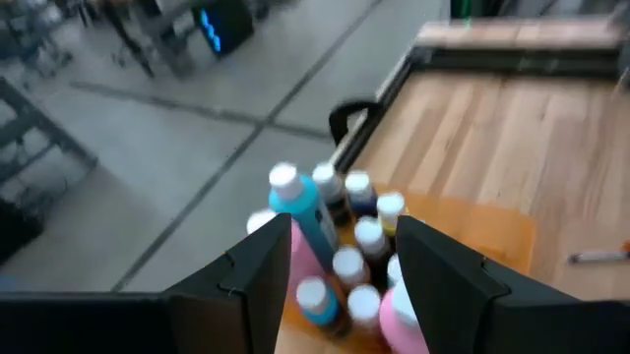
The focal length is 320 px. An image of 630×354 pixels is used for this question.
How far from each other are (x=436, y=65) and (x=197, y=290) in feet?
2.06

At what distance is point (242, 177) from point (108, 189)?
1091 mm

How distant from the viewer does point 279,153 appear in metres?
1.90

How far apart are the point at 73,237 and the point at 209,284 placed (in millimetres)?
2464

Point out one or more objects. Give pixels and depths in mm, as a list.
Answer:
- bottles (339, 265): 284 mm

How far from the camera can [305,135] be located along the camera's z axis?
1.93 m

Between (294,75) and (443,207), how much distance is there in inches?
90.11

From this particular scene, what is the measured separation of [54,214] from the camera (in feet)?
7.24

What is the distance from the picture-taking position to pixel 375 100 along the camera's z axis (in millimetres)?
534

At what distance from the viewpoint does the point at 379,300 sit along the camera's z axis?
25.7cm

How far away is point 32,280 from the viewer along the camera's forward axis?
1826 millimetres

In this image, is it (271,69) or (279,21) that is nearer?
(271,69)

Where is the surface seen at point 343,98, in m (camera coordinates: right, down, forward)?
(0.168, -0.522, 2.059)

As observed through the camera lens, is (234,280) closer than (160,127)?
Yes

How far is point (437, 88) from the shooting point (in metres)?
0.57

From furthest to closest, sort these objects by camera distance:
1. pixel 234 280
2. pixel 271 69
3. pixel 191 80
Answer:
pixel 191 80 → pixel 271 69 → pixel 234 280

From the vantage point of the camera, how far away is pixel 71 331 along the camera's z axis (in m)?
0.04

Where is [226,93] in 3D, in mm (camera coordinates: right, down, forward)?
(-735, -700, 2600)
